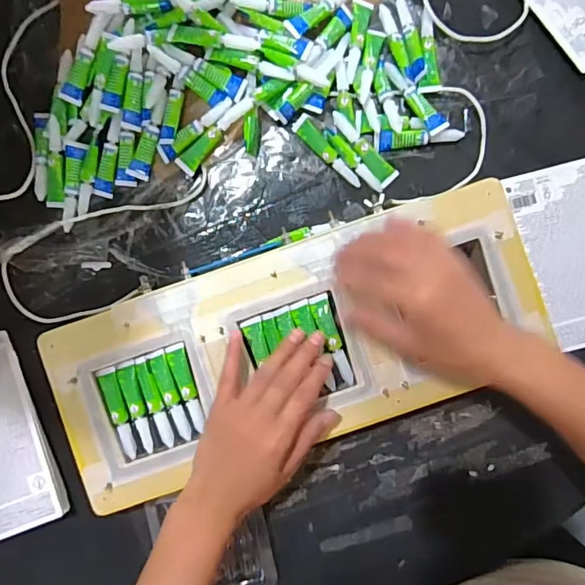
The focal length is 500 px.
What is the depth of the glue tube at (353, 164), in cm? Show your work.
Endpoints: (326, 128), (379, 192)
Physical span ~ 7.7 cm
Apparent span = sqrt((379 - 326)**2 + (192 - 128)**2) = 83 px
Distance from the camera = focal length * physical span / apparent span = 500 * 7.7 / 83 = 46.4 cm
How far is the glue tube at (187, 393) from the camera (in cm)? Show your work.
Endpoints: (172, 345), (202, 432)
Physical span ~ 8.0 cm
Apparent span = sqrt((202 - 172)**2 + (432 - 345)**2) = 92 px
Distance from the camera = focal length * physical span / apparent span = 500 * 8.0 / 92 = 43.5 cm
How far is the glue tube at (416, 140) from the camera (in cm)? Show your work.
Endpoints: (379, 137), (465, 136)
Physical span ~ 8.0 cm
Apparent span = sqrt((465 - 379)**2 + (137 - 136)**2) = 86 px
Distance from the camera = focal length * physical span / apparent span = 500 * 8.0 / 86 = 46.5 cm
